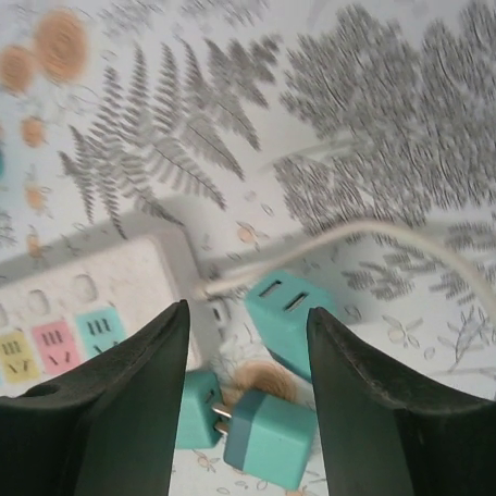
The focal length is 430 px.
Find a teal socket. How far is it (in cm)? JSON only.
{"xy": [270, 437], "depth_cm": 22.6}
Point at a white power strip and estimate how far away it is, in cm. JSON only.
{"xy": [0, 342], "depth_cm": 29.0}
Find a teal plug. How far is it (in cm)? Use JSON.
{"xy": [280, 301], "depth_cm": 19.2}
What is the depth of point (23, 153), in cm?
28.4
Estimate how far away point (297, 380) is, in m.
0.243
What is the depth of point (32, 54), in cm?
26.3
